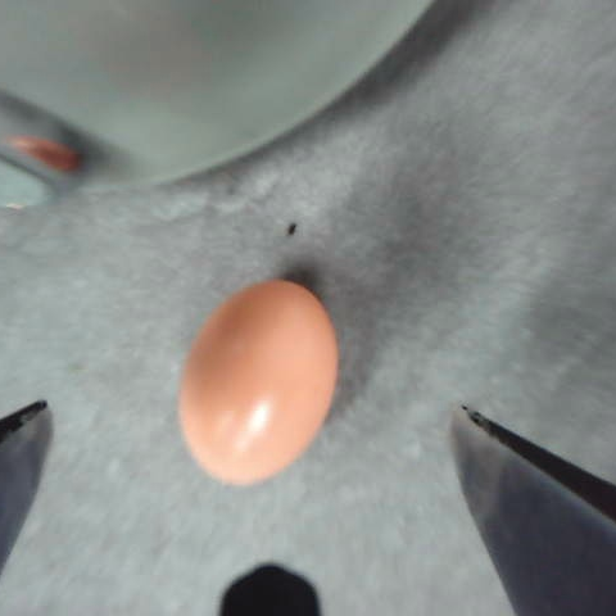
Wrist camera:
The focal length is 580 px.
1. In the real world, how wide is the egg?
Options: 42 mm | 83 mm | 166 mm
42 mm
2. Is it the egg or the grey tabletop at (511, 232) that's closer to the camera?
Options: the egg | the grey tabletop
the egg
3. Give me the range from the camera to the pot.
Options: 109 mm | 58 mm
109 mm
